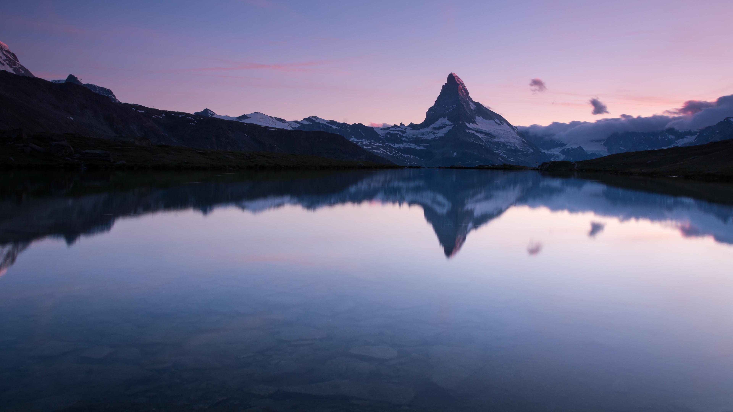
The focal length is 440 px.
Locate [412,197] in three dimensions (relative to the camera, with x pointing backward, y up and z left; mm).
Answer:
(-53094, 1081, -5570)

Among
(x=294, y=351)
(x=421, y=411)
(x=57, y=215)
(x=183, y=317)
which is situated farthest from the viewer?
(x=57, y=215)

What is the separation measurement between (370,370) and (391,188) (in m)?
60.8

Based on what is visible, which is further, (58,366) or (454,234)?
(454,234)

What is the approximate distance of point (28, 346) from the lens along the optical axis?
955 centimetres

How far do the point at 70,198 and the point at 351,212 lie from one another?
84.8 feet

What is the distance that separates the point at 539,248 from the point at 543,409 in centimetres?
1550

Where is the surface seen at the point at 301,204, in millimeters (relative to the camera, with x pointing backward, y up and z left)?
(-41156, 135, 6102)

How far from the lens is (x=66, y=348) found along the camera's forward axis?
952 cm

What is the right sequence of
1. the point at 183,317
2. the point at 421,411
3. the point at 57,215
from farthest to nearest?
1. the point at 57,215
2. the point at 183,317
3. the point at 421,411

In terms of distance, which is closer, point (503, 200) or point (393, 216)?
point (393, 216)

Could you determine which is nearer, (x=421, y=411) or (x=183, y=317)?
(x=421, y=411)

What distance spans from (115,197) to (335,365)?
40887mm

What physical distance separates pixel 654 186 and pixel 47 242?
87646 millimetres

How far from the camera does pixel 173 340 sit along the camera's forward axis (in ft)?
33.1

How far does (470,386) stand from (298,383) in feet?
10.7

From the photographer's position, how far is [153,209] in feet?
112

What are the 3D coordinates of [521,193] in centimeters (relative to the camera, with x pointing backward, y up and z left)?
(-6309, 175, -2243)

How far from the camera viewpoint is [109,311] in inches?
468

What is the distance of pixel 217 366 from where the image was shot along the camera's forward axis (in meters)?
8.88

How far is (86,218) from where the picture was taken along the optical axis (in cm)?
2833

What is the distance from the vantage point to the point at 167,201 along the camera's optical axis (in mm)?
40031

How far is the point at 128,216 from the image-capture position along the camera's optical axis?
29859 millimetres
